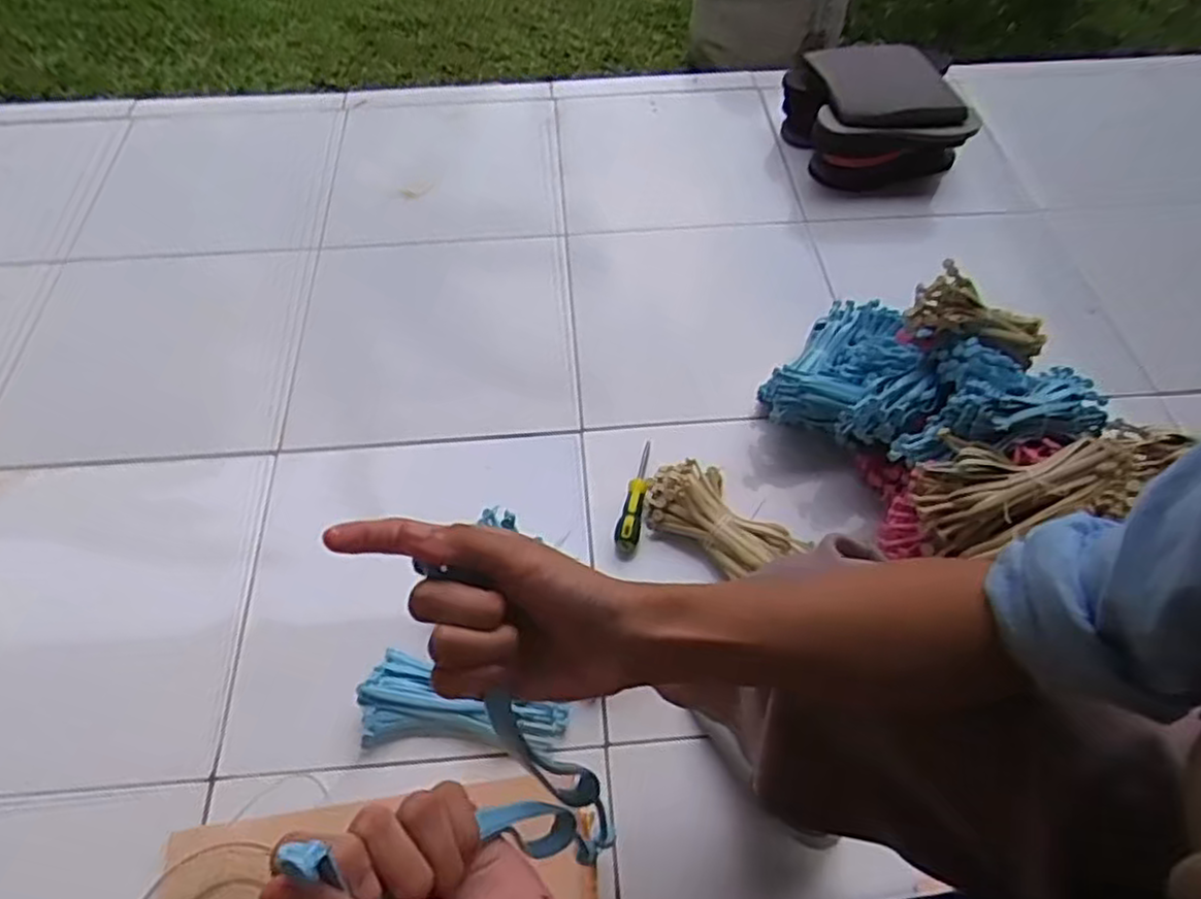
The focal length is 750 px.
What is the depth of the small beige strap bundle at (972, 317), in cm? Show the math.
Endpoints: (915, 289), (1040, 352)
Actual span: about 16.3 cm
Span in the image = sqrt((1040 - 915)^2 + (352 - 289)^2) = 140 px
Distance from the camera = focal length * actual span / span in the image = 750 * 16.3 / 140 = 87.3 cm
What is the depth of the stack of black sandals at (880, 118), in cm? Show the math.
Endpoints: (782, 123), (980, 121)
Actual span: about 33.9 cm
Span in the image = sqrt((980 - 782)^2 + (123 - 121)^2) = 198 px
Distance from the camera = focal length * actual span / span in the image = 750 * 33.9 / 198 = 128.4 cm
